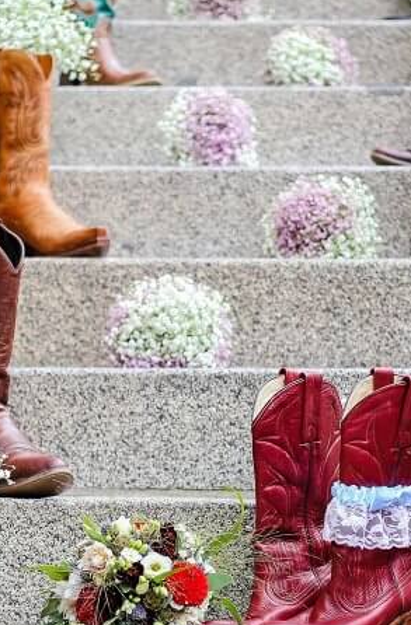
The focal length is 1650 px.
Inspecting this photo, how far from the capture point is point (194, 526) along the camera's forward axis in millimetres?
2381

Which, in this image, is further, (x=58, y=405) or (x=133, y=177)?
(x=133, y=177)

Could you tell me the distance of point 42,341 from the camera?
313cm

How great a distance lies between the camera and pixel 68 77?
4062 mm

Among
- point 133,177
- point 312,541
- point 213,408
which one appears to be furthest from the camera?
point 133,177

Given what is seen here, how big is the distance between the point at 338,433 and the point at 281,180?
134 centimetres

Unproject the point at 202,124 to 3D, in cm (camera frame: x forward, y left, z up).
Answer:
(365, 1, 41)

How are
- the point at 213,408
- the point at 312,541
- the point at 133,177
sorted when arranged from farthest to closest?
the point at 133,177 > the point at 213,408 > the point at 312,541

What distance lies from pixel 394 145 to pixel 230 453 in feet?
4.59

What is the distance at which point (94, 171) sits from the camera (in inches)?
138

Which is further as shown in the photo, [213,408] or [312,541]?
[213,408]

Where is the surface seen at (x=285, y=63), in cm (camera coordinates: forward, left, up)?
(401, -19, 60)

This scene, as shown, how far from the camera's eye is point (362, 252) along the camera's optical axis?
10.9ft

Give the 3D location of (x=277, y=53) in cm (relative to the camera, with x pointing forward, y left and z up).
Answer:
(404, -17, 63)

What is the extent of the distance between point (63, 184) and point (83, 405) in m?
0.91

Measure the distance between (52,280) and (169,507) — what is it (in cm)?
87

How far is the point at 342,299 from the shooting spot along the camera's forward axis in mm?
3065

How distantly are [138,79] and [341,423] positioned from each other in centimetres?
199

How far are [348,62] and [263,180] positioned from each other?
73cm

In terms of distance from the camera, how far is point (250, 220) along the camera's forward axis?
3.48m

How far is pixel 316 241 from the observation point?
3270 mm

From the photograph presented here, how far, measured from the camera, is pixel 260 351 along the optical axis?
10.2ft

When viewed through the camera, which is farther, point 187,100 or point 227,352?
point 187,100
